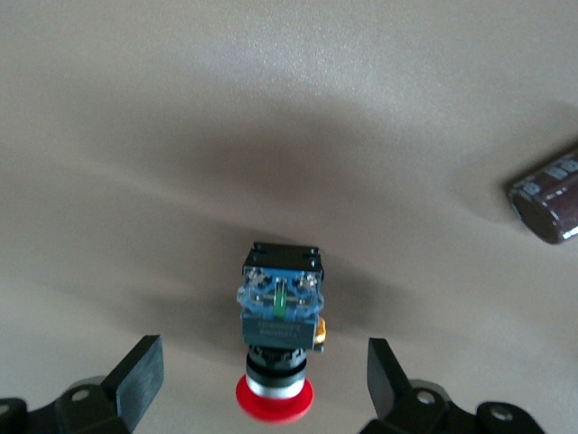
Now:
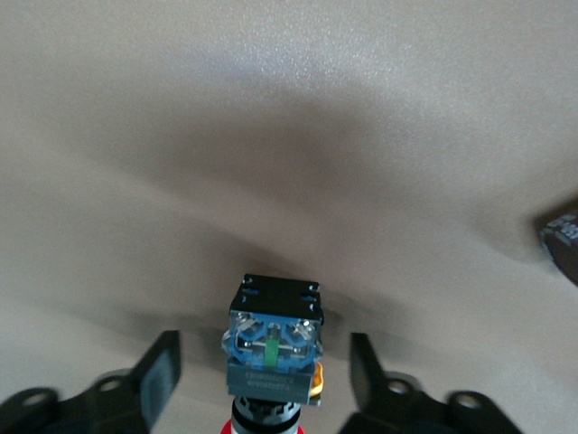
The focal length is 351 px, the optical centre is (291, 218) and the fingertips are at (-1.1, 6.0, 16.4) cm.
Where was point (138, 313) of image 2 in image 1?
[144, 294]
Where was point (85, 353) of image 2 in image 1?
[93, 331]
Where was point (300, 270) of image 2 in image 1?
[302, 242]
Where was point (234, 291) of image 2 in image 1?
[241, 263]
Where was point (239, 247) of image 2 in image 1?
[244, 232]
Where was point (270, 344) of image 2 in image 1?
[278, 297]
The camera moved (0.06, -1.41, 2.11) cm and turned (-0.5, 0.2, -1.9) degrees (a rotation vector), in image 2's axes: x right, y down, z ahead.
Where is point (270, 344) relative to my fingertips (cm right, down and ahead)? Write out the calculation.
Match in image 1: (278, 297)
Lens distortion: small
Without the rotation = (278, 297) rotated by (0.5, -0.2, 1.9) degrees = (274, 293)
Parallax in y = 293 - 344 = -51 px
Pixels from centre = 293 - 218 = 75 px
Depth = (focal length × move down - pixels from centre × move ahead) / parallax = (351 × (-1.41) - 75 × 2.11) / (-51) = (-494.91 - 158.25) / (-51) = -653.16 / (-51) = 12.8 cm
Right of the camera = (x - centre x) × depth / focal length = (270 - 291) × 12.8 / 351 = -0.8 cm
Down from the camera = (y - centre y) × depth / focal length = (344 - 218) × 12.8 / 351 = 4.6 cm
Offset = (right, down, depth) - fingertips = (-0.8, 4.6, 12.8) - (-1.1, 6.0, 16.4) = (0.3, -1.4, -3.6) cm
Between the fingers? maybe
